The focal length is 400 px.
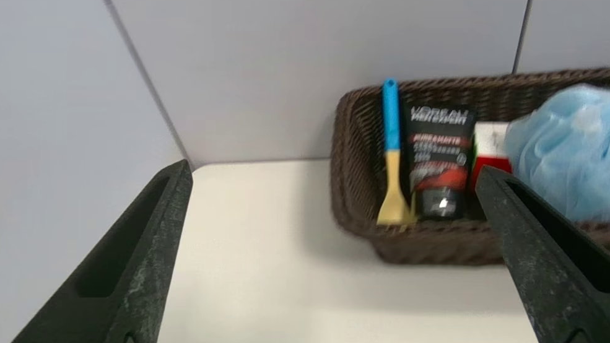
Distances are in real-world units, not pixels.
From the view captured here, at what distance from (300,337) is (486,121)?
29.4 centimetres

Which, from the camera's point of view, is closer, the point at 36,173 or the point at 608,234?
the point at 608,234

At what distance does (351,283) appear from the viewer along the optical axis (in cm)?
38.8

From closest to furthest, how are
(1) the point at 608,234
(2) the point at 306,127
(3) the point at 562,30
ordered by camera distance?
(1) the point at 608,234 < (3) the point at 562,30 < (2) the point at 306,127

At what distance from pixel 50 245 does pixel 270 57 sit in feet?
0.909

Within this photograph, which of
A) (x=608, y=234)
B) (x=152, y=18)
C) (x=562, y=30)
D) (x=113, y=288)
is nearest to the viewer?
(x=113, y=288)

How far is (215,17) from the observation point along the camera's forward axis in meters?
0.413

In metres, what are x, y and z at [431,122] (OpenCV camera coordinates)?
(0.129, -0.049, 0.410)

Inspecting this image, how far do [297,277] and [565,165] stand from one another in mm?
254

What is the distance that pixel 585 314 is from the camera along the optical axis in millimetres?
73

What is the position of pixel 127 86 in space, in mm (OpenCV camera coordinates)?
(-194, -92, 435)

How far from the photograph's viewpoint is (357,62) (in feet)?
1.402

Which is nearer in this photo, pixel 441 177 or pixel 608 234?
pixel 608 234

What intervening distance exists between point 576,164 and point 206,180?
411mm

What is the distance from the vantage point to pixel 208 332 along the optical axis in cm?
37.6

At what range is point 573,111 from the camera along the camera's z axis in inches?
12.00

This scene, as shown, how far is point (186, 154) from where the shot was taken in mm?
556

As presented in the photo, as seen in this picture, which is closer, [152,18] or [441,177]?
[441,177]

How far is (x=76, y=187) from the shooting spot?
355 mm

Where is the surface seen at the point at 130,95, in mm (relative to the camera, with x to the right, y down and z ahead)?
(-192, -84, 439)

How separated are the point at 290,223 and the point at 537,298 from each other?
1.229 ft

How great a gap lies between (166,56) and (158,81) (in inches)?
1.54

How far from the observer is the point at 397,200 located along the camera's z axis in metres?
0.397
